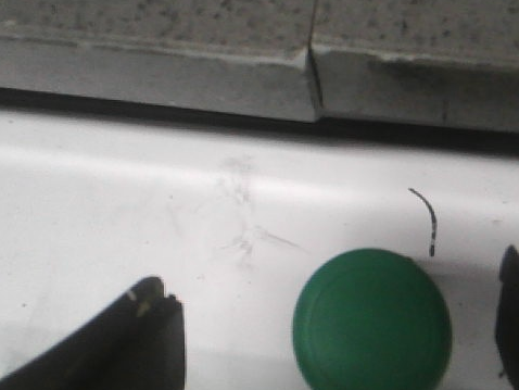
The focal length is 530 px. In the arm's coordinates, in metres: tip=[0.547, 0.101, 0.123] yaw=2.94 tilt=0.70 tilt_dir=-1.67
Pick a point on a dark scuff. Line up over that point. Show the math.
Dark scuff: at (433, 221)
Going straight down, the gripper lands at: (345, 316)
Offset right in the picture ≈ 0.030 m
Offset up in the picture ≈ 0.041 m
Picture right, in the arm's axes = (cos(yaw), sin(yaw)) = (cos(2.94), sin(2.94)) = (-0.980, 0.200)
Picture up, in the arm's axes = (-sin(yaw), cos(yaw)) = (-0.200, -0.980)
Move = offset right · picture right + offset up · picture up = 0.030 · (-0.980, 0.200) + 0.041 · (-0.200, -0.980) = (-0.038, -0.034) m
New position = tip + move = (0.547, 0.101) + (-0.038, -0.034) = (0.509, 0.067) m
Distance to move = √((-0.038)² + (-0.034)²) = 0.051 m
Already lined up (within 0.02 m)? 0.051 ≥ 0.02, so no
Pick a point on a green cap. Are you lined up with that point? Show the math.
Green cap: at (374, 332)
Going straight down, the gripper lands at: (345, 316)
Offset right in the picture ≈ 0.007 m
Offset up in the picture ≈ -0.004 m
Picture right, in the arm's axes = (cos(yaw), sin(yaw)) = (cos(2.94), sin(2.94)) = (-0.980, 0.200)
Picture up, in the arm's axes = (-sin(yaw), cos(yaw)) = (-0.200, -0.980)
Move = offset right · picture right + offset up · picture up = 0.007 · (-0.980, 0.200) + (-0.004) · (-0.200, -0.980) = (-0.006, 0.005) m
New position = tip + move = (0.547, 0.101) + (-0.006, 0.005) = (0.541, 0.106) m
Distance to move = √((-0.006)² + 0.005²) = 0.008 m
Lined up (within 0.02 m)? 0.008 < 0.02, so yes
